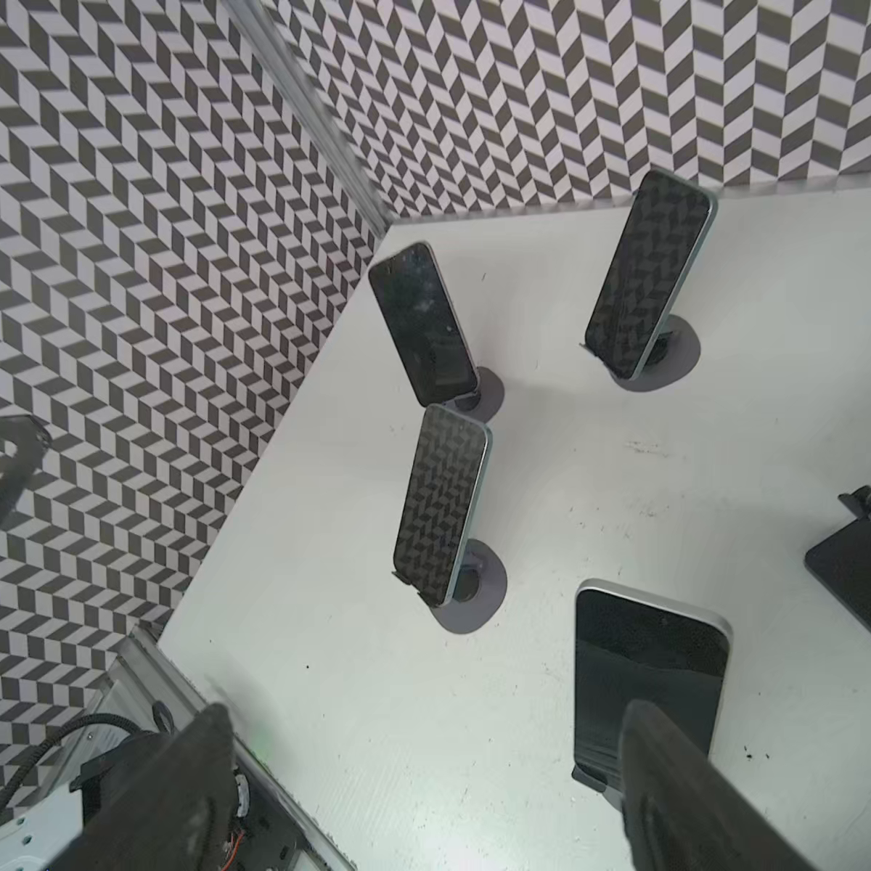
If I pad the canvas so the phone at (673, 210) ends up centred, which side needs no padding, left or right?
Left.
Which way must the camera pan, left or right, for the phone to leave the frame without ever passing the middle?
Left.
